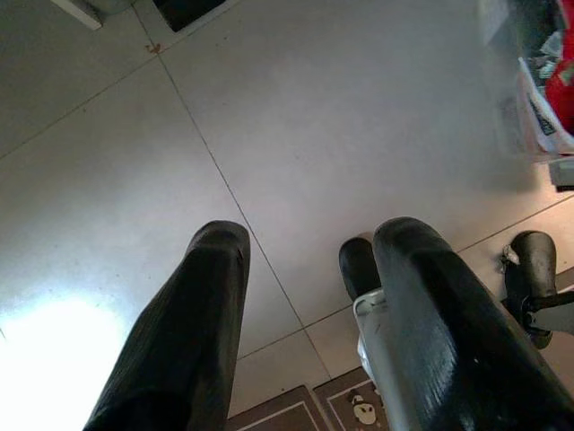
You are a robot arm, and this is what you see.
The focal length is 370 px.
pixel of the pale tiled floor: (x=295, y=118)
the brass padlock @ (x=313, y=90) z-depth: No brass padlock in this image.
